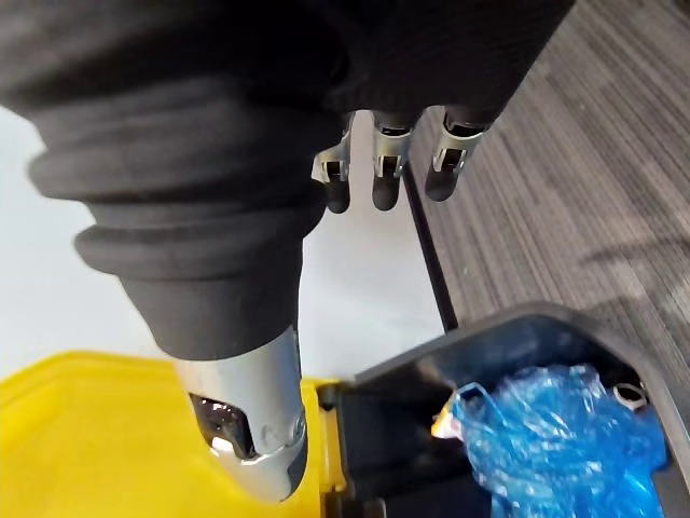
Input: Checking: how far is the point at (585,130) from my camera right now?
Output: Somewhere near 23.4 inches.
Input: What's the range from the camera to the point at (235,391)?
Output: 2.5 inches.
Input: Is the point at (601,186) nearer to the point the photo was taken from than the point at (266,329)?
Output: no
Input: Of the point at (679,268) and the point at (247,488), which sits deeper in the scene?
Output: The point at (679,268), by depth.
